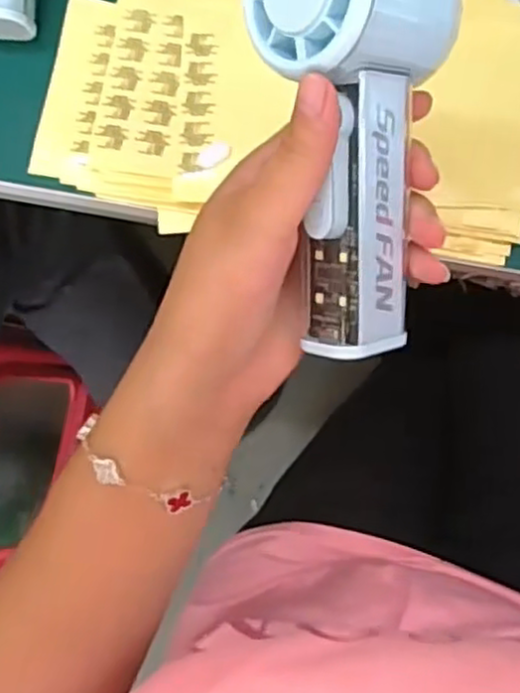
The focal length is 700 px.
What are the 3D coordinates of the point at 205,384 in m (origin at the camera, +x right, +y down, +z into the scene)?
(-0.017, 0.012, 0.247)

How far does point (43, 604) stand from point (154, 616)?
0.169ft

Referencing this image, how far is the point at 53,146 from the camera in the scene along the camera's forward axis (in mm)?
388

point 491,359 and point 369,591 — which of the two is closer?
point 369,591

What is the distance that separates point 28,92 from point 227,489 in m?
0.77

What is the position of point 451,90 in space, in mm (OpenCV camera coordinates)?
(103, -138, 353)

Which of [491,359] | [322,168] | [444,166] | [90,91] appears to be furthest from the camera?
[491,359]

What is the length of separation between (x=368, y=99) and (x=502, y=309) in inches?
12.67

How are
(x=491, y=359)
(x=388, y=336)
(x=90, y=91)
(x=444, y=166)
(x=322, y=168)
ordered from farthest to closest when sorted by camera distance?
1. (x=491, y=359)
2. (x=90, y=91)
3. (x=444, y=166)
4. (x=388, y=336)
5. (x=322, y=168)

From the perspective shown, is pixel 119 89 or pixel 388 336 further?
pixel 119 89

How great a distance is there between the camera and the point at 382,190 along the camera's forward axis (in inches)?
9.49

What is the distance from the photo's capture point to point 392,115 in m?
0.24

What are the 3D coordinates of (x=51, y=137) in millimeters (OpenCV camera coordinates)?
(-110, -114, 390)

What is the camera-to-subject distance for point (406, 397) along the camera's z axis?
0.55 metres

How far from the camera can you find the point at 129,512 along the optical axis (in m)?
0.27

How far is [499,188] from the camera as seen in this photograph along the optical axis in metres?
0.35

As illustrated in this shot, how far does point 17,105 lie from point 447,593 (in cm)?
37.3

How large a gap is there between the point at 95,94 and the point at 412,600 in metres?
0.33

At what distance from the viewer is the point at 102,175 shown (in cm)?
38.1

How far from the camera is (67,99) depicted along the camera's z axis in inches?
15.38

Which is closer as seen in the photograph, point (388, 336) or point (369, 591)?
point (388, 336)

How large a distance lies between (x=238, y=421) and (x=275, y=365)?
26mm

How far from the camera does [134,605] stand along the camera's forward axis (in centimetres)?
32.0
